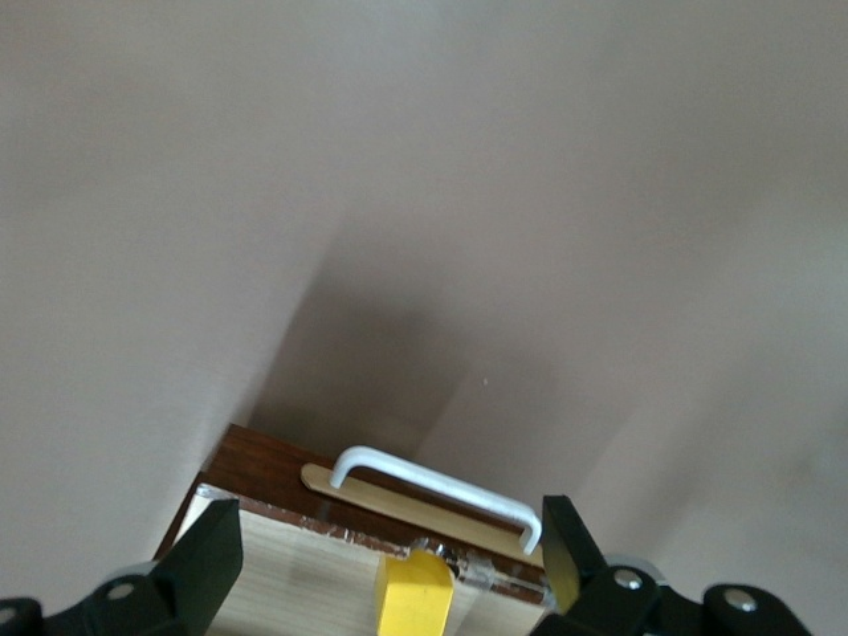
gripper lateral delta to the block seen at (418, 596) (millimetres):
right by 6
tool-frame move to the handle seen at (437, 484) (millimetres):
right by 20, then down by 78, then forward by 189
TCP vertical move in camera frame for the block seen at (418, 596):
down
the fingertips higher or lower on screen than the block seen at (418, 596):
higher
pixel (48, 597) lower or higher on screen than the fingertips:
lower
